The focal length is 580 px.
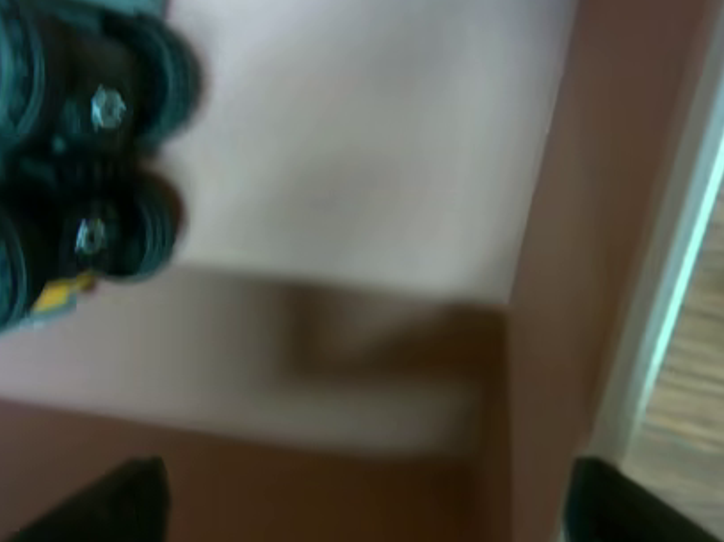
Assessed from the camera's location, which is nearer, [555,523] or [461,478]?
[555,523]

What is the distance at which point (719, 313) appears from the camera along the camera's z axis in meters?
0.18

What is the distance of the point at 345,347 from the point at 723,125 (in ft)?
0.43

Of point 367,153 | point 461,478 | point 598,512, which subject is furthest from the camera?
point 461,478

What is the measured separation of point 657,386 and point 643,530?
0.447ft

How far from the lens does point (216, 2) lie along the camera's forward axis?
6.37 inches

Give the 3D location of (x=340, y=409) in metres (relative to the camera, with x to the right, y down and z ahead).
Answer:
(-0.007, 0.048, 0.197)

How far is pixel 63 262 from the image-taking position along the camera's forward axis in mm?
132

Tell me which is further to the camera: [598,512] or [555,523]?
[555,523]

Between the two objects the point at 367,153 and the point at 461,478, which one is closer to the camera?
the point at 367,153

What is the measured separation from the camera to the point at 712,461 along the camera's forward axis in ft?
0.64

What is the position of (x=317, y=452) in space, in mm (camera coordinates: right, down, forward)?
(-16, 64, 202)

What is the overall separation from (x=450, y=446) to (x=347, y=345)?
5.1cm

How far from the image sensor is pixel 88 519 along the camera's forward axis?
0.07m

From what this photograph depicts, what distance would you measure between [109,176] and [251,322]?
0.219 feet

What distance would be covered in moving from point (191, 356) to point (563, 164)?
0.13 metres

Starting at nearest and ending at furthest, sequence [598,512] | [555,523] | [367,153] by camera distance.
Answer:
[598,512]
[555,523]
[367,153]

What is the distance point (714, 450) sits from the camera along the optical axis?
0.640 feet

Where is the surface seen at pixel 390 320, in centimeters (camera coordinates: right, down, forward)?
(0.9, 1.6, 18.6)

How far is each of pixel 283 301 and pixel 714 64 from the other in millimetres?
136

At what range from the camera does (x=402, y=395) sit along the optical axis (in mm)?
194

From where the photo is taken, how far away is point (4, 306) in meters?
0.12

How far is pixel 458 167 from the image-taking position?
6.73 inches
